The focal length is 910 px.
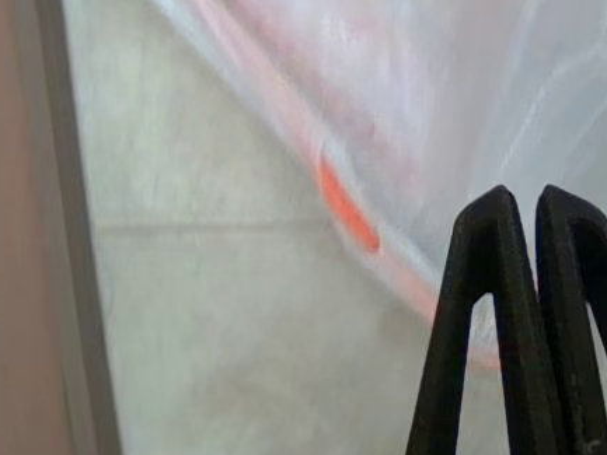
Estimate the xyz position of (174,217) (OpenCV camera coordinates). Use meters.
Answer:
(-0.077, -0.005, 0.573)

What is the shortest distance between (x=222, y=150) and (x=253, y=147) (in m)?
0.019

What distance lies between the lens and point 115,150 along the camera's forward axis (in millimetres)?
574

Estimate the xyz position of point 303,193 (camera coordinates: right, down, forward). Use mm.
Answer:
(1, -20, 555)

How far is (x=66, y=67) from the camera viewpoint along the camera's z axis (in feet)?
1.854

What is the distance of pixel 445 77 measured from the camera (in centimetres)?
49.3

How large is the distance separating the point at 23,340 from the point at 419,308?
0.687ft

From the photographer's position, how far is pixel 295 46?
518mm

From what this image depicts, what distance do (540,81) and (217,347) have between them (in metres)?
0.259

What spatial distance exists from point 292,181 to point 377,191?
6.0 cm

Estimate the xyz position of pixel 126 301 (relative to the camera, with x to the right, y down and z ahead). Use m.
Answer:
(-0.108, 0.047, 0.585)

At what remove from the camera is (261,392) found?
1.897 ft

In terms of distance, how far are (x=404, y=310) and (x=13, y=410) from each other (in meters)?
0.223

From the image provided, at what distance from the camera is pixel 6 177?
49.4 cm

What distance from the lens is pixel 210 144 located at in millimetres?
563

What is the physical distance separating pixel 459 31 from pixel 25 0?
9.23 inches

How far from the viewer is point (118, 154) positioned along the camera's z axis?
574mm

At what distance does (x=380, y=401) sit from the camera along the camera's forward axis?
56.5cm
